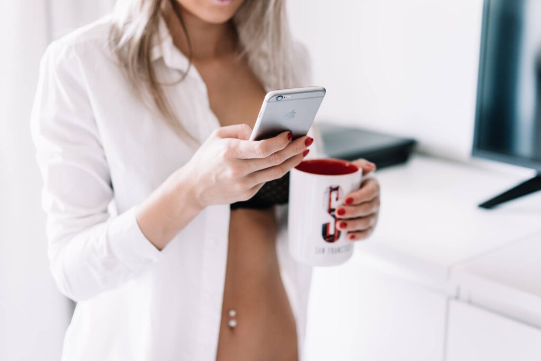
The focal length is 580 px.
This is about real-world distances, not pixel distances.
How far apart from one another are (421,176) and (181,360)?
720 mm

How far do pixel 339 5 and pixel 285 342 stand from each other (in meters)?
1.01

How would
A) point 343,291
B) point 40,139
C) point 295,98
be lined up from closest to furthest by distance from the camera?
point 295,98, point 40,139, point 343,291

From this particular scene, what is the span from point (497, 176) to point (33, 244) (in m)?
1.01

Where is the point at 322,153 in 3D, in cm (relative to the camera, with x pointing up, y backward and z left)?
(5, -108, -10)

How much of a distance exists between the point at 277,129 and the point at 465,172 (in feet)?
2.86

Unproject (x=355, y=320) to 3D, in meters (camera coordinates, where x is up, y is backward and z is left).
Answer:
(-0.25, -1.03, -0.15)

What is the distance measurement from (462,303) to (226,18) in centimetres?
53

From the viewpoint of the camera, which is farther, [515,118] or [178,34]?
[515,118]

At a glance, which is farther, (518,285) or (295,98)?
(518,285)

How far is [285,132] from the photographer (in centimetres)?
57

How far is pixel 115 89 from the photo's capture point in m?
0.77

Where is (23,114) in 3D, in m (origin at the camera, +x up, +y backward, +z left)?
(0.13, -1.16, 0.49)

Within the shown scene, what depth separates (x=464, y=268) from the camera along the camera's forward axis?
0.85 meters

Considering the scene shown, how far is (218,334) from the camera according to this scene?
80 centimetres

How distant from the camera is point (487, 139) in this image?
1124 mm

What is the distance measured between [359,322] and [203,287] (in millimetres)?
349

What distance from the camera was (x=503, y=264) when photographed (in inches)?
34.1

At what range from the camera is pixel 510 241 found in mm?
954

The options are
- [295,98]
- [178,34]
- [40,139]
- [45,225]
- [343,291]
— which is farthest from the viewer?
[45,225]

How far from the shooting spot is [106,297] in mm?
823

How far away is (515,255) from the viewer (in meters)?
0.90
